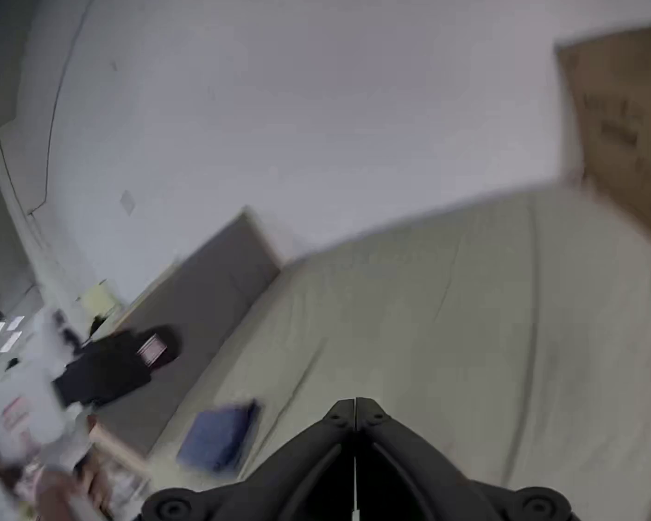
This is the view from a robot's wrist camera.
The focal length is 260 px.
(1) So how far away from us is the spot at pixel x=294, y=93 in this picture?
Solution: 96.2 centimeters
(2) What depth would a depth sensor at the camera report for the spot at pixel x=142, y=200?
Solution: 165.9 centimeters
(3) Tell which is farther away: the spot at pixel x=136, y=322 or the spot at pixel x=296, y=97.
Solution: the spot at pixel x=296, y=97
